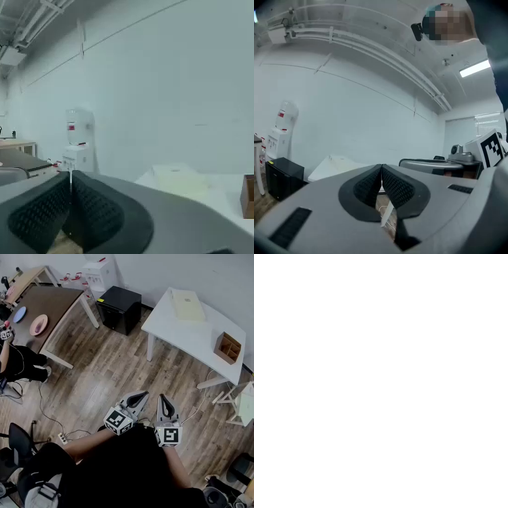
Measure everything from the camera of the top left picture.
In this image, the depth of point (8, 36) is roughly one hundred ninety-eight centimetres.
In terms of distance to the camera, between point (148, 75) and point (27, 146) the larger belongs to point (27, 146).
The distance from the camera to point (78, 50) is one hundred seventy-six centimetres.
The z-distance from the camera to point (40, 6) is one hundred fifty-nine centimetres.
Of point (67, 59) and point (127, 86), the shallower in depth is point (127, 86).
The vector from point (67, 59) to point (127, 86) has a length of one hundred eighteen centimetres.
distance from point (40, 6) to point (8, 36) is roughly one hundred twenty-seven centimetres
